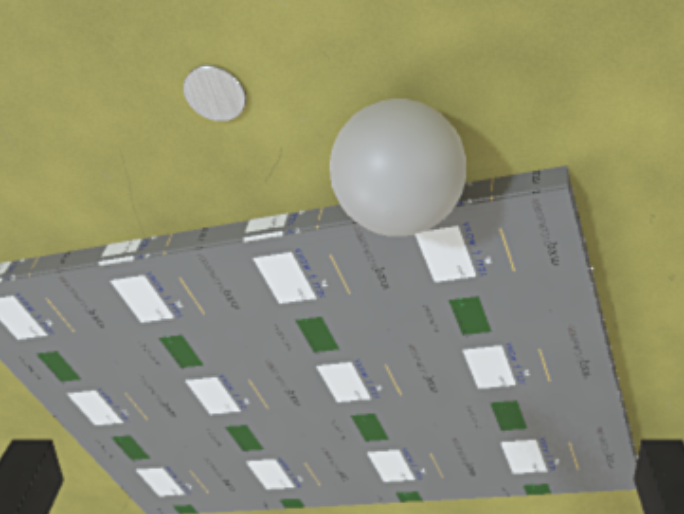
Point (508, 319) vs the ball at (398, 167): is the first one nearer the camera? no
Depth reading at the book at (324, 355)? [centimeters] Leave out the unit. 33.1
Say the depth of point (38, 156). [centimeters] Leave out the unit. 29.9
Which one is closer up, point (33, 224) or the coin at (215, 91)? coin at (215, 91)
Is the separation between point (198, 99) and the camera under 10 centimetres? no
What's the camera's distance to point (36, 122)? [centimeters] Leave out the unit. 28.9
What's the range from the camera to point (50, 173)? [centimeters] Leave out the unit. 30.4
